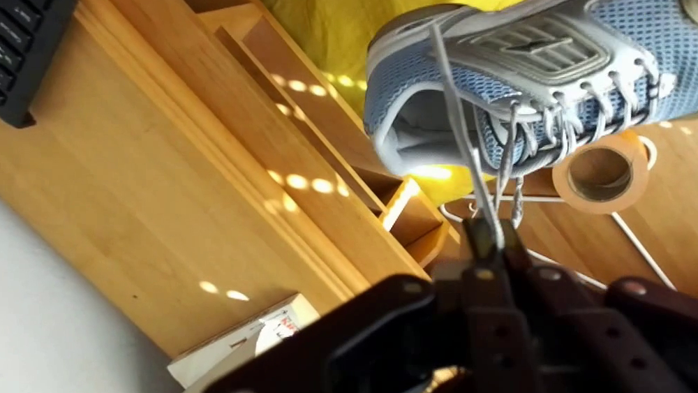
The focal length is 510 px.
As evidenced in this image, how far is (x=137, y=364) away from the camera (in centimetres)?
53.0

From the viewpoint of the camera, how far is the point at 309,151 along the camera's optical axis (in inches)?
16.30

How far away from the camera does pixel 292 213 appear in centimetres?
39.5

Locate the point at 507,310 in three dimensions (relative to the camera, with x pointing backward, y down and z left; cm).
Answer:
(-10.2, 2.3, -3.2)

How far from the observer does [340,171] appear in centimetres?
55.6

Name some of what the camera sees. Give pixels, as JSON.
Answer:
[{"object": "white woven shoelace", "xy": [458, 113]}]

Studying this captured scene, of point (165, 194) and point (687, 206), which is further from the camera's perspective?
point (687, 206)

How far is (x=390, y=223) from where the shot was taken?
568 mm

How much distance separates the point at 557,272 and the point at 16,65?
1.291 ft

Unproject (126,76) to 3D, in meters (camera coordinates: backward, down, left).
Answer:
(-0.375, -0.085, 0.156)

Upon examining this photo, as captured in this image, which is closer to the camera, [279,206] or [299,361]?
[299,361]

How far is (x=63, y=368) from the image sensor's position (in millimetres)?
486

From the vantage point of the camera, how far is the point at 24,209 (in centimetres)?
48.9

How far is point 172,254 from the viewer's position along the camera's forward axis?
448mm

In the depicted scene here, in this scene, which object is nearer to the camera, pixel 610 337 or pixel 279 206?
pixel 610 337

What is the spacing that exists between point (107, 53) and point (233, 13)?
7.77 inches

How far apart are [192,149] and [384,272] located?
18.1 centimetres

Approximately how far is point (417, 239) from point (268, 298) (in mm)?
280
